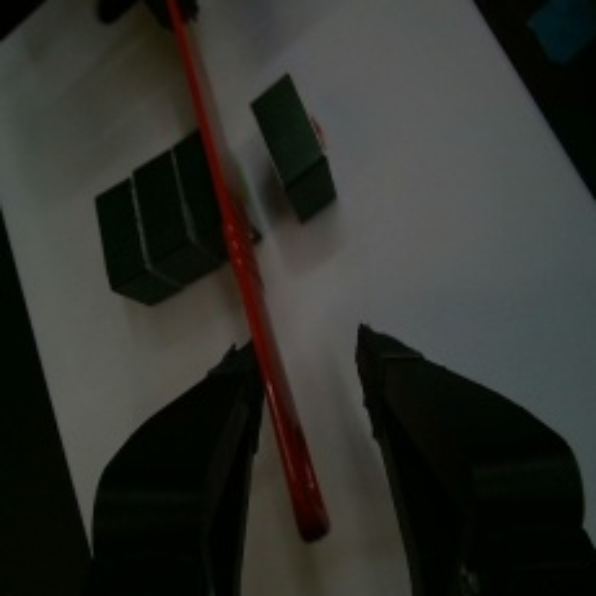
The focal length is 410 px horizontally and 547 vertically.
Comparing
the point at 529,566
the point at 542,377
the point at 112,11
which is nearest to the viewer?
the point at 529,566

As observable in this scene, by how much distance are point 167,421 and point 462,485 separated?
0.201ft

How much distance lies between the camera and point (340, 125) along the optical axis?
0.208 meters

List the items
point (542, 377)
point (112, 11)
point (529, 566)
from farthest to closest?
point (112, 11)
point (542, 377)
point (529, 566)

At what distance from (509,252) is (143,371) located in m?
0.177

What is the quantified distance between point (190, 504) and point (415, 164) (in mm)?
165

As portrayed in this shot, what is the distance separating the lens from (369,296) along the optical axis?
0.191 m

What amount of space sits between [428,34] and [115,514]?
210 mm

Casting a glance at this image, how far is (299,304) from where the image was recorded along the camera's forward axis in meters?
0.194

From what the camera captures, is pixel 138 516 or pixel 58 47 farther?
pixel 58 47

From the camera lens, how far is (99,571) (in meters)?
0.069

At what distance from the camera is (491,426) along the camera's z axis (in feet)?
0.262

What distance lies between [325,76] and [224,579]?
0.600 feet

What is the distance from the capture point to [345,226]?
199 mm

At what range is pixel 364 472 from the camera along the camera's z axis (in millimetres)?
173

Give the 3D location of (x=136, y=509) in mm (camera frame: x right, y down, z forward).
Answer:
(-28, 28, 70)

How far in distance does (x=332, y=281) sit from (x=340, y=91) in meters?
0.075

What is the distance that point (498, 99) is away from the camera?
0.193 meters

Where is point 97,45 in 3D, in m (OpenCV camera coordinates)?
(-0.122, -0.115, 0.243)

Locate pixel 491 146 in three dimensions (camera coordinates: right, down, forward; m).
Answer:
(0.090, -0.053, 0.191)

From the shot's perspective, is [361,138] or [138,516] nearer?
[138,516]

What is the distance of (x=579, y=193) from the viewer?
18.0cm
